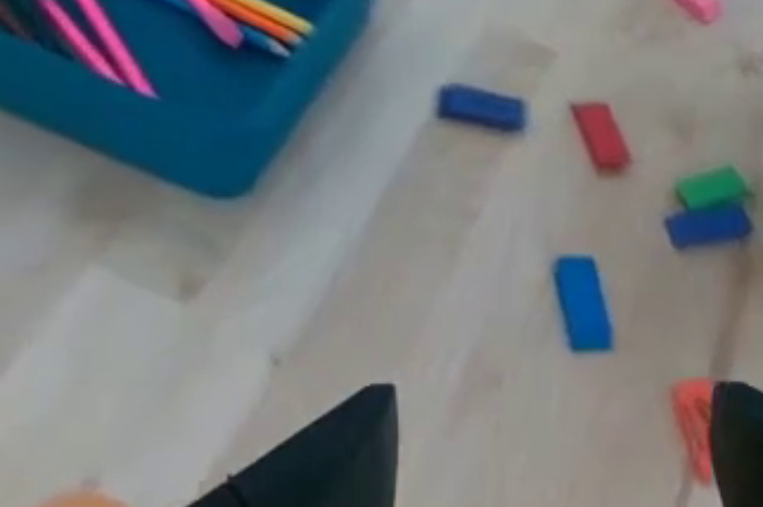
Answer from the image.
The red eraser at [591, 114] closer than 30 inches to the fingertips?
yes
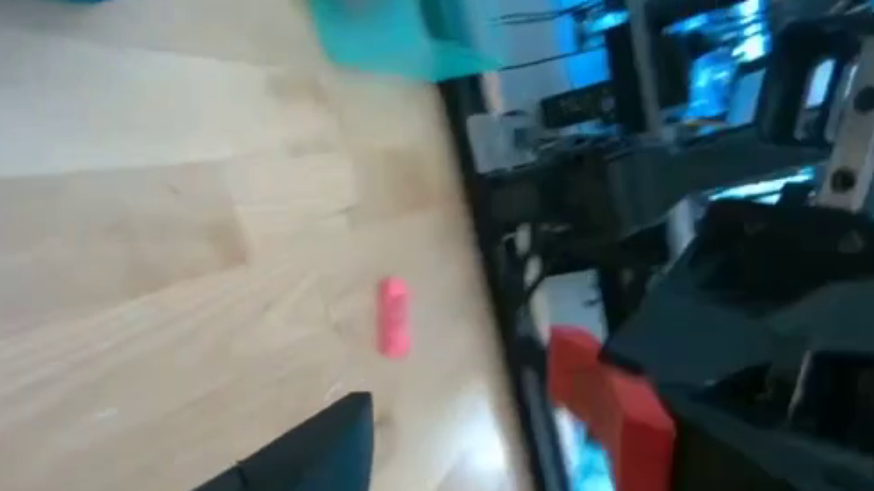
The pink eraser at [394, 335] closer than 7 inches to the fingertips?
no
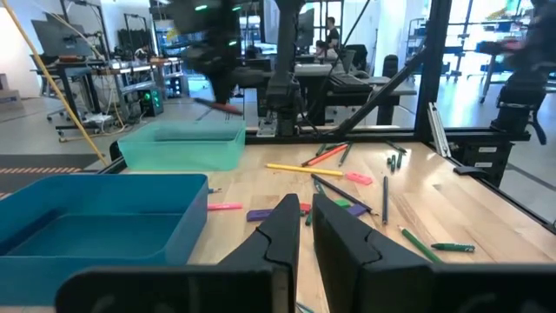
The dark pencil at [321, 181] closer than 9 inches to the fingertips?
no
